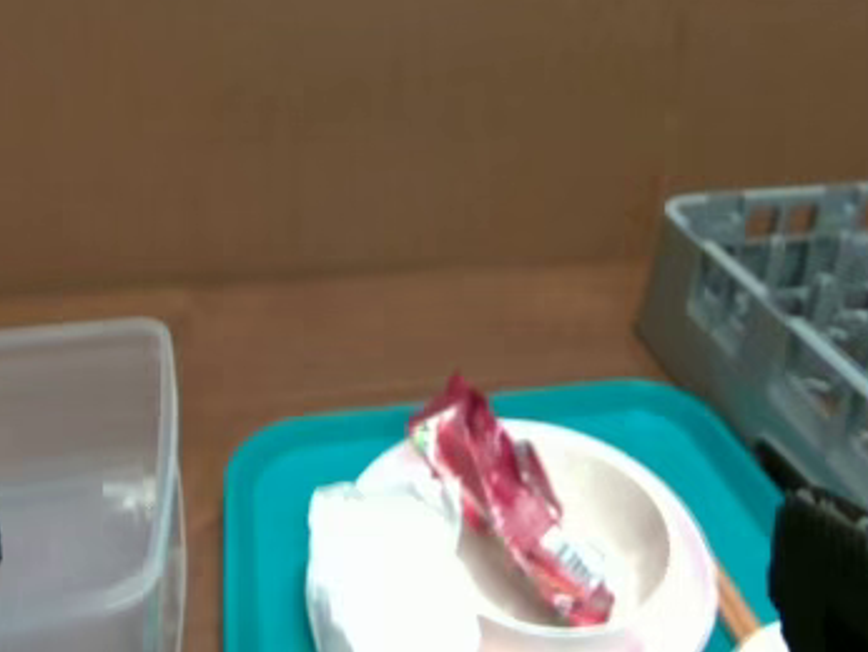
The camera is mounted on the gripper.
Would the centre of the photo get closer to the white bowl seen at 625,512 if the white bowl seen at 625,512 were nudged slightly rightward? Answer: no
Which vertical edge of the picture, left or right, is furthest from the white bowl seen at 625,512? Answer: left
